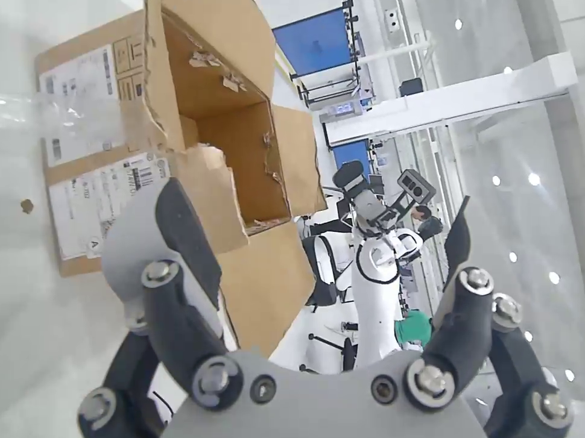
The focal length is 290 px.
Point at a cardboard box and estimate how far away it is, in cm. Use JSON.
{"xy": [183, 73], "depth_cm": 38.5}
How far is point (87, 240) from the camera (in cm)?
26.5
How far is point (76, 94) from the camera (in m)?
0.27
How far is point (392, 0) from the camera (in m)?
5.93
